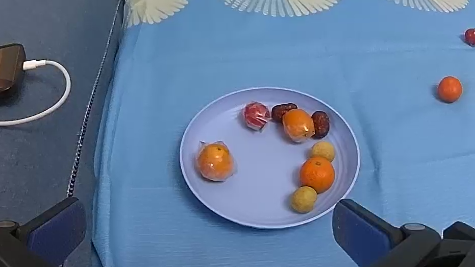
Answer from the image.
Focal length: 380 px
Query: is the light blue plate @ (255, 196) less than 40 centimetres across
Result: Yes
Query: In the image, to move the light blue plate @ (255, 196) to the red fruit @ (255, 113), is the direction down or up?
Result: Up
